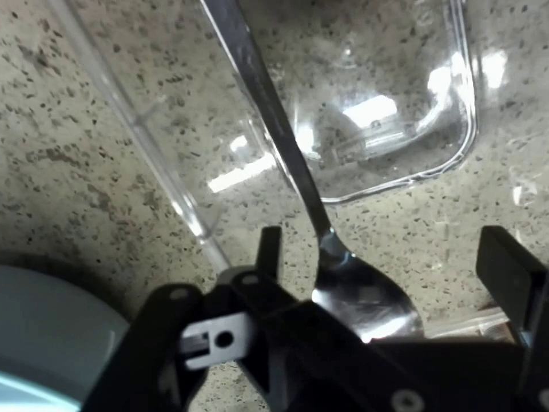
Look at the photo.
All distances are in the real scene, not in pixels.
**Question:** Tell me the distance between the spot at pixel [20, 187] and the spot at pixel [228, 387].
**Answer:** around 0.198 m

**Question:** I want to know how far the spot at pixel [358, 341] is from the spot at pixel [200, 227].
**Answer:** around 0.161 m

**Question:** Say the depth of the spot at pixel [20, 187].
**Answer:** around 0.227 m

